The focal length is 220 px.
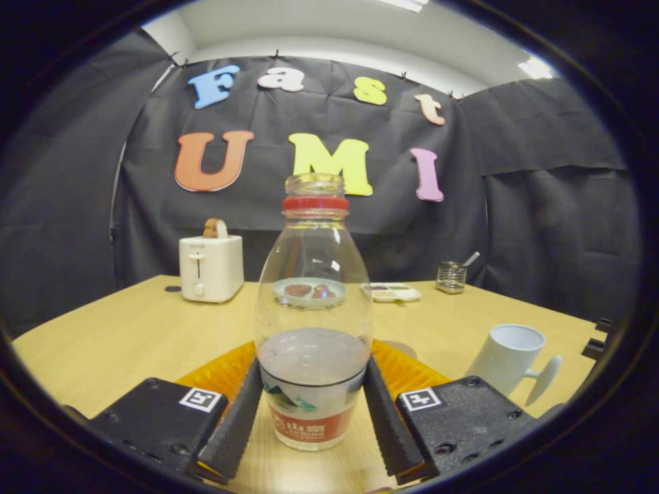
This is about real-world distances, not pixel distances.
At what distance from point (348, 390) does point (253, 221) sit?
2.428 feet

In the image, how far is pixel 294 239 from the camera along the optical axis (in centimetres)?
9.9

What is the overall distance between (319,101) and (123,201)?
99.9 centimetres

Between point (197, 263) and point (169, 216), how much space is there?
0.413m

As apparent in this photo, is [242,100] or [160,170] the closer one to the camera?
[160,170]

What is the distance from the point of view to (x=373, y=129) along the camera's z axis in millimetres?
920

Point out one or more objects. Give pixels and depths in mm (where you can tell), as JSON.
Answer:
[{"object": "bench", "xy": [141, 336], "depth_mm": 237}, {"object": "toaster", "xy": [211, 266], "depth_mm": 449}, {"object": "small tray", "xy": [392, 293], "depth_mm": 583}, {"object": "bottle", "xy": [313, 329], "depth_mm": 90}, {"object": "orange coaster", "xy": [224, 370], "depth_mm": 93}, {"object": "wire holder", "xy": [451, 277]}]

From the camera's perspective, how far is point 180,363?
0.664ft

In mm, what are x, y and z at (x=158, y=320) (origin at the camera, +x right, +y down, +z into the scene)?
(-322, 157, 313)

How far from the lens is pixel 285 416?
0.307 feet

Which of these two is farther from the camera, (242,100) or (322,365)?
(242,100)

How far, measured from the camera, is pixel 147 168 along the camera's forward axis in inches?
24.59

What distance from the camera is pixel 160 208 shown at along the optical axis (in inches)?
25.88

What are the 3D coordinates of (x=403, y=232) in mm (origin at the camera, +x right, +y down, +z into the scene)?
(318, -74, 921)

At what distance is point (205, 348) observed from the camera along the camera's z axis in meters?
0.255

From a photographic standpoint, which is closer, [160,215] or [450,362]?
[450,362]

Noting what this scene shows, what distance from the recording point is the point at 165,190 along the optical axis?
0.663 metres

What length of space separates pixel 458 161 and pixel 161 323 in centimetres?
145.8
